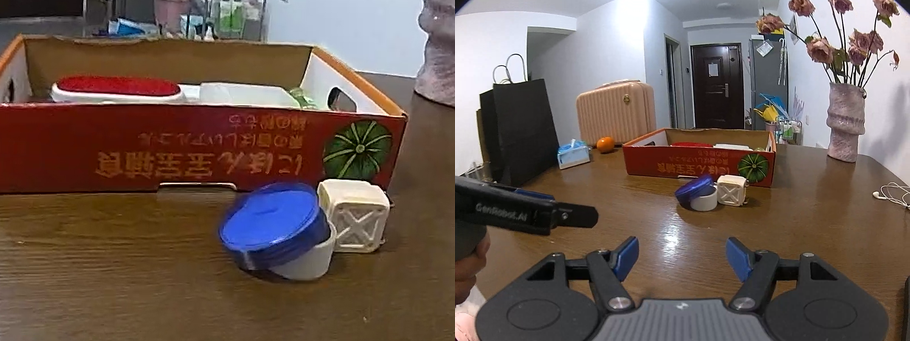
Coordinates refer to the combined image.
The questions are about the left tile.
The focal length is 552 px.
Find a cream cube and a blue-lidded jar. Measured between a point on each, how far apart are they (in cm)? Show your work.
Cream cube: at (355, 213), depth ≈ 35.2 cm
Blue-lidded jar: at (282, 231), depth ≈ 31.9 cm
Gap across the image ≈ 5.4 cm
Depth gap = 35.2 - 31.9 = 3.3 cm
Distance = √(gap across the image² + depth gap²) = √(5.4² + 3.3²) = 6.3 cm
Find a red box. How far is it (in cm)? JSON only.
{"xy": [186, 157], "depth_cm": 39.7}
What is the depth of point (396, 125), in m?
0.41
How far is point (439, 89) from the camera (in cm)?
71.6
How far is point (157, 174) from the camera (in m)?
0.40
